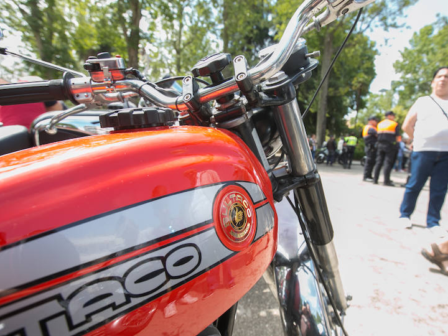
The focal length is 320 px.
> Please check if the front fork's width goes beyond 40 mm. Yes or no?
yes
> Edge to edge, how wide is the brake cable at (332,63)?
Best guess: 6 mm.
